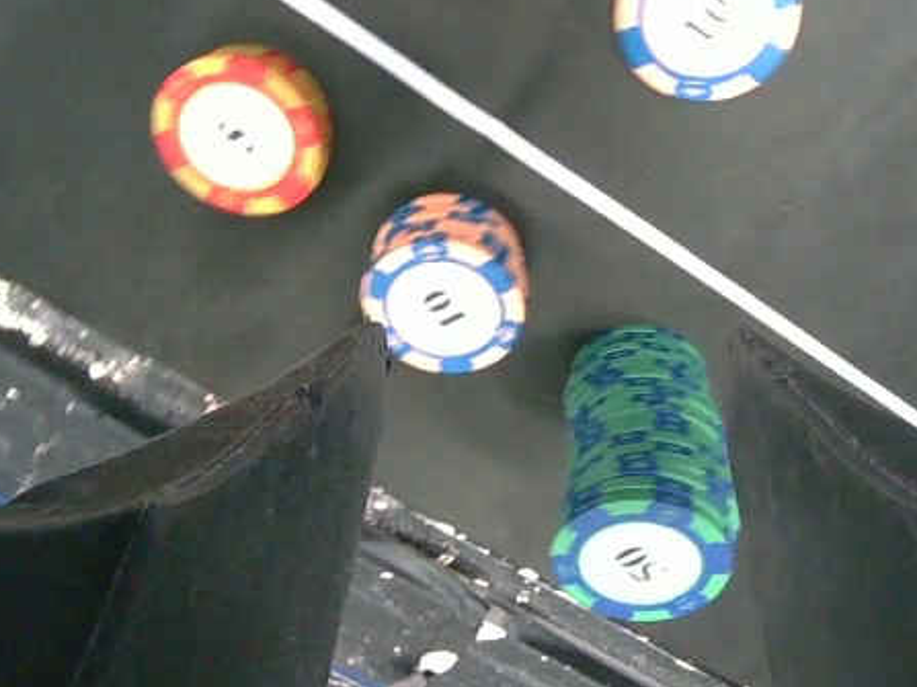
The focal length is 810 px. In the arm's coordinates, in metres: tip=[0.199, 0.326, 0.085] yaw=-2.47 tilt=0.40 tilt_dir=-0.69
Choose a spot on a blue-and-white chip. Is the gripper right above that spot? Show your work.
Blue-and-white chip: pixel (710, 3)
Where the gripper would land: (577, 194)
Gap right in the image ≈ 0.031 m
Gap up in the image ≈ 0.050 m
Image right, in the arm's axes = (cos(yaw), sin(yaw)) = (cos(-2.47), sin(-2.47)) = (-0.783, -0.622)
Image up, in the arm's axes = (-sin(yaw), cos(yaw)) = (0.622, -0.783)
Move = gap right * image right + gap up * image up = 0.031 * (-0.783, -0.622) + 0.050 * (0.622, -0.783) = (0.007, -0.058) m
New position = tip + move = (0.199, 0.326) + (0.007, -0.058) = (0.206, 0.268) m
Length of the move = sqrt(0.007^2 + (-0.058)^2) = 0.058 m
Lined up (within 0.02 m)? 0.058 >= 0.02, so no
